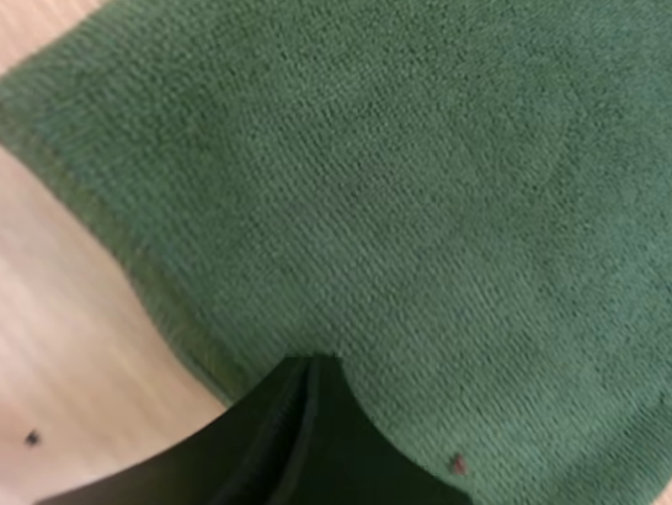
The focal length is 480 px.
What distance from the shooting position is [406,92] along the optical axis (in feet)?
0.400

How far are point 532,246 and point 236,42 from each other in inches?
3.72

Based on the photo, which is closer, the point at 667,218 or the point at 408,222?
the point at 408,222

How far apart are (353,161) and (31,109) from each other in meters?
0.068

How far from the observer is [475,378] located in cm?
12.6

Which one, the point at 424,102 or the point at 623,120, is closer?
the point at 424,102

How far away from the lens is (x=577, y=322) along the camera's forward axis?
139 mm

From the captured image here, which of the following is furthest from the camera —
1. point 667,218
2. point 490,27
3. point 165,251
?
point 667,218

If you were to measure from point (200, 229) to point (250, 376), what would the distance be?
35 mm

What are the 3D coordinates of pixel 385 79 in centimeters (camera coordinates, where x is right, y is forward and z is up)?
(1.3, 12.0, 4.4)

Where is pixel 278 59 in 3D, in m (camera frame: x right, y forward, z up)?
(-0.013, 0.113, 0.045)

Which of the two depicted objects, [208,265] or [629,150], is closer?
[208,265]

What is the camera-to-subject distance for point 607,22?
0.456ft

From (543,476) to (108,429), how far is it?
116mm

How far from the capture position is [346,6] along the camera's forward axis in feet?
0.383

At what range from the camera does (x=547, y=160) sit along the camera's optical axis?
5.35 inches

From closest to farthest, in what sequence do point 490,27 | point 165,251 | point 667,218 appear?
point 165,251
point 490,27
point 667,218

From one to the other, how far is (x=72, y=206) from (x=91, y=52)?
33mm

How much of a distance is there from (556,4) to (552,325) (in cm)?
9.3

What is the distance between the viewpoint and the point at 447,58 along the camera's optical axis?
126mm

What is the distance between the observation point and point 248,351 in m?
0.109

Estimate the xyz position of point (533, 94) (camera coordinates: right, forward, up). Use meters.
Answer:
(0.057, 0.134, 0.045)

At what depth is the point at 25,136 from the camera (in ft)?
0.327
